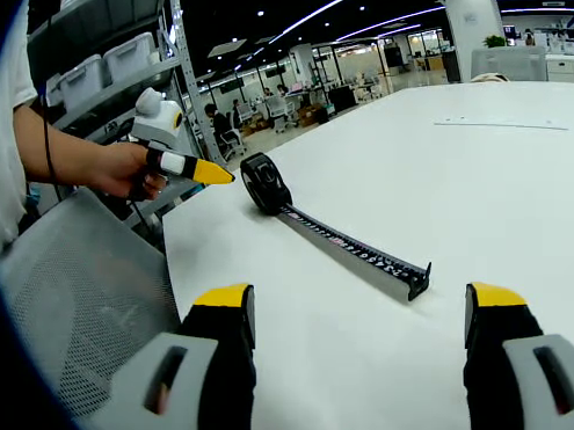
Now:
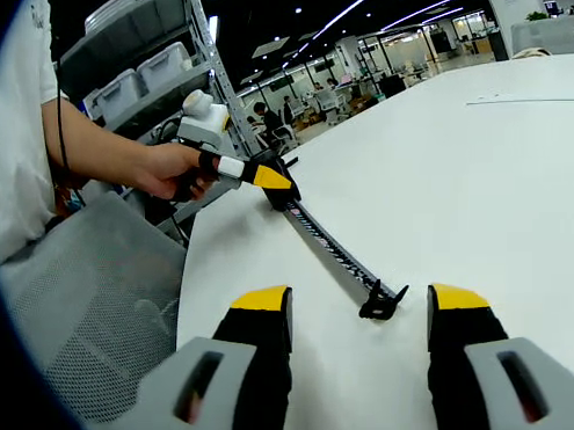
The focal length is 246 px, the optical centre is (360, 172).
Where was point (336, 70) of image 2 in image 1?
[287, 76]
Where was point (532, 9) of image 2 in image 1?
[491, 32]
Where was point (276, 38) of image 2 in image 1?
[234, 40]
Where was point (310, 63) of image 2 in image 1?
[262, 67]
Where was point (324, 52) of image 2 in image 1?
[277, 58]
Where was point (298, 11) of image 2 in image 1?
[260, 13]
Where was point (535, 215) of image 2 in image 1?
[510, 214]
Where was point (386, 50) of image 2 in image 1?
[339, 60]
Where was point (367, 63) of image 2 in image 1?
[319, 72]
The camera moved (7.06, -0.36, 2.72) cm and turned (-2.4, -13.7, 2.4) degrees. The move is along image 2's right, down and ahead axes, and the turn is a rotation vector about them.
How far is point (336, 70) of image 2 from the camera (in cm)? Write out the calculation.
In image 1: (287, 76)
Lens distortion: too large to triangulate
Depth by eye ≈ 548.9 cm
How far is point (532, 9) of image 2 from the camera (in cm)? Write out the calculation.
In image 1: (491, 32)
Lens distortion: too large to triangulate
Depth by eye ≈ 311.4 cm
